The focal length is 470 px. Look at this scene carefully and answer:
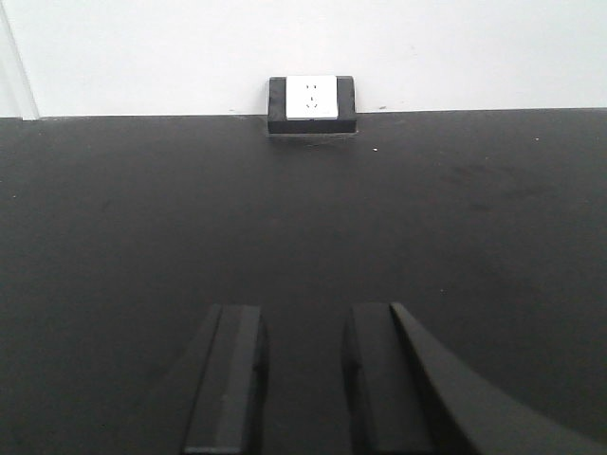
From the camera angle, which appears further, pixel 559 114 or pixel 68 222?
pixel 559 114

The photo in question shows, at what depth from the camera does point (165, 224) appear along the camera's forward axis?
57.2 centimetres

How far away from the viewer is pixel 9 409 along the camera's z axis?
14.46 inches

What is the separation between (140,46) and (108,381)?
0.593 m

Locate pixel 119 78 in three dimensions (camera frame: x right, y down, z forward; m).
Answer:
(-0.320, -0.234, 0.823)

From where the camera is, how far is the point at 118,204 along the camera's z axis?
0.613 meters

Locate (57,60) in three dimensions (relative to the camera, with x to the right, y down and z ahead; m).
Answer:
(-0.419, -0.259, 0.806)

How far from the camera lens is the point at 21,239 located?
1.808 ft

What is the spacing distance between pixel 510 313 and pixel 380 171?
292 mm

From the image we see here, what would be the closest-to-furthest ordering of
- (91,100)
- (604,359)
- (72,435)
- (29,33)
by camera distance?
(72,435), (604,359), (29,33), (91,100)

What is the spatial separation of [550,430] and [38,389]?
1.367 ft

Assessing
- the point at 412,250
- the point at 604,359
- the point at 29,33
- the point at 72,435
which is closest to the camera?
the point at 72,435

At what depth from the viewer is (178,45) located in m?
0.792

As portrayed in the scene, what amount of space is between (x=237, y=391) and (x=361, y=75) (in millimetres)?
793

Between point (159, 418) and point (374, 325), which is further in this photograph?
point (374, 325)

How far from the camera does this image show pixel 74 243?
544mm

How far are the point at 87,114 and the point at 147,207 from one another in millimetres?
363

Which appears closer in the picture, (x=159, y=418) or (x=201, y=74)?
(x=159, y=418)

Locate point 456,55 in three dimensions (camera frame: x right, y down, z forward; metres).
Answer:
(0.260, -0.267, 0.802)

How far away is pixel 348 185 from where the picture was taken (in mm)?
643

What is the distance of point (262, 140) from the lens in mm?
767

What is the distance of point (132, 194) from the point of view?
63.3cm

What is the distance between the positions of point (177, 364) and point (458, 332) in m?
0.376
